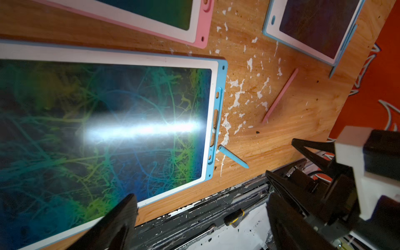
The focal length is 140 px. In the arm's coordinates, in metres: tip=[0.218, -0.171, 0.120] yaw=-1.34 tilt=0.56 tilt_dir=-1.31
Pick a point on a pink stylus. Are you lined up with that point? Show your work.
Pink stylus: pixel (280, 96)
Spot straight below the gripper: (158, 133)
Offset right in the picture ~ 0.240 m
Offset up in the picture ~ 0.007 m
Picture right, in the arm's axes = (cos(yaw), sin(yaw)) = (cos(-1.34), sin(-1.34)) = (0.229, -0.973)
Picture up, in the arm's axes = (-sin(yaw), cos(yaw)) = (0.973, 0.229)
Move = offset right * picture right + offset up * picture up = 0.240 * (0.229, -0.973) + 0.007 * (0.973, 0.229) = (0.062, -0.232) m
New position = tip + move = (0.218, -0.171) + (0.062, -0.232) = (0.280, -0.403) m
Length of the move = sqrt(0.062**2 + (-0.232)**2) = 0.240 m
Lined up (within 0.02 m)? 0.240 >= 0.02, so no
